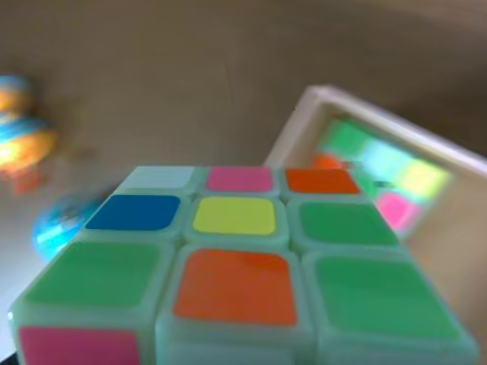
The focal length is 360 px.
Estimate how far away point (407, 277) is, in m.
0.062
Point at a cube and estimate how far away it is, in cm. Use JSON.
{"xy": [233, 320], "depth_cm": 5.3}
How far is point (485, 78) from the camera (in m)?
0.207
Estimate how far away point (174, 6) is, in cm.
31.4
